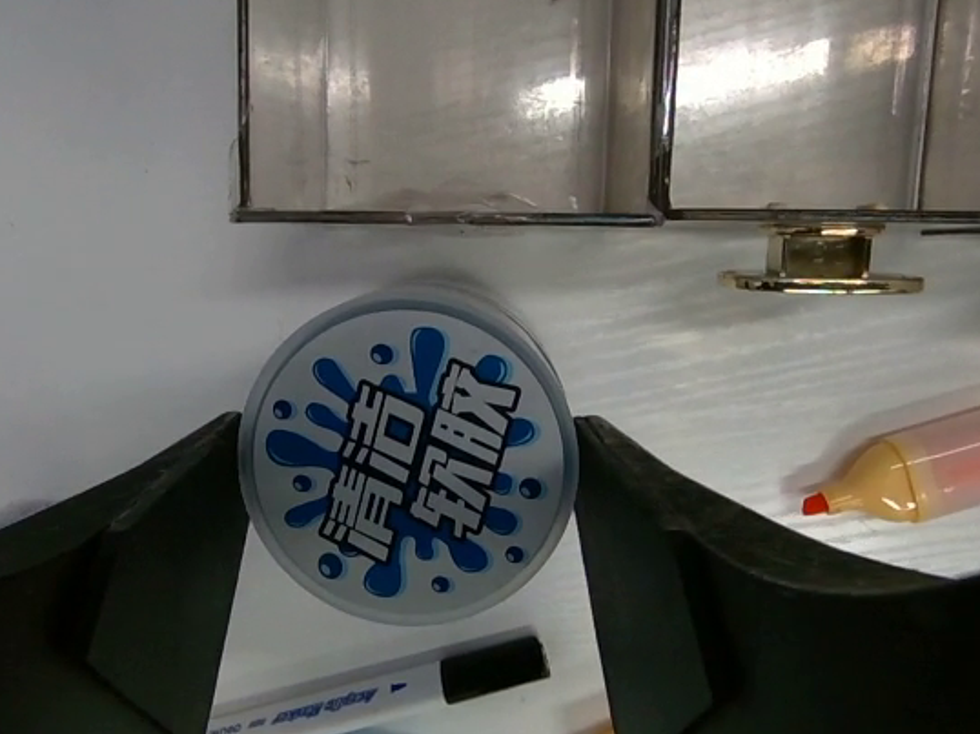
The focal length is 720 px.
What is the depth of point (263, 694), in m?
0.216
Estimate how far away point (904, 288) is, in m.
0.143
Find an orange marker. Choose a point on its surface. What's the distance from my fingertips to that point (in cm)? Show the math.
Where the fingertips would meet: pixel (412, 429), depth ≈ 14.9 cm
Orange marker: pixel (942, 467), depth ≈ 17.8 cm
Forward = object depth - fingertip depth = 17.8 - 14.9 = 2.9 cm
Right of the fingertips ≈ 13.3 cm
Down from the fingertips ≈ 1.3 cm
Distance = √(forward² + right² + down²) = √(2.9² + 13.3² + 1.3²) = 13.7 cm
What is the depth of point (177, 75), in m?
0.192
